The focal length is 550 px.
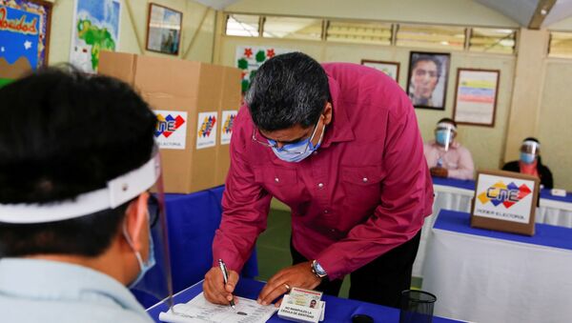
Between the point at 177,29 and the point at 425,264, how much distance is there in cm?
409

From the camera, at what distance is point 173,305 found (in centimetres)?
145

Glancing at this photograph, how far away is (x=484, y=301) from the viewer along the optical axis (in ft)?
8.41

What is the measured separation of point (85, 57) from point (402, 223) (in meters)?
3.63

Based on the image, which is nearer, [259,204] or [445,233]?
[259,204]

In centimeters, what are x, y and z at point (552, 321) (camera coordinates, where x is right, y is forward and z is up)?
(120, 247, -72)

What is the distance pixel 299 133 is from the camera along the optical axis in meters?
1.39

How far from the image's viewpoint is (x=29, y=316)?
0.59m

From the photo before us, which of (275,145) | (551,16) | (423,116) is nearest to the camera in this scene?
(275,145)

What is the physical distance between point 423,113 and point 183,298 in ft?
17.2

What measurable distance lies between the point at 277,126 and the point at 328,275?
1.71 feet

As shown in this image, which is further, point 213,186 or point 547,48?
point 547,48

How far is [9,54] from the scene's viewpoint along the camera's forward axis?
141 inches

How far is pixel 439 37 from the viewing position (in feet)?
20.7

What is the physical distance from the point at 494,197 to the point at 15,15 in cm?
319

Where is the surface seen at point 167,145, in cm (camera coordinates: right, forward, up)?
(-51, 236, 7)

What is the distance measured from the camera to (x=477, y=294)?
2568 millimetres

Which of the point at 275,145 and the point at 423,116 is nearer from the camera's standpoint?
the point at 275,145

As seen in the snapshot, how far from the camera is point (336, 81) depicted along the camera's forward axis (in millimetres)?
1527

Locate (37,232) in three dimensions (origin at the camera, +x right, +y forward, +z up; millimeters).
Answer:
(-283, 624, -82)

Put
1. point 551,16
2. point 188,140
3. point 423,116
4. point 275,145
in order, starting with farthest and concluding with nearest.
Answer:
point 423,116, point 551,16, point 188,140, point 275,145

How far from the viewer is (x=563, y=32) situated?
5902 mm

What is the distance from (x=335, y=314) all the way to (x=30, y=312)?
3.29ft
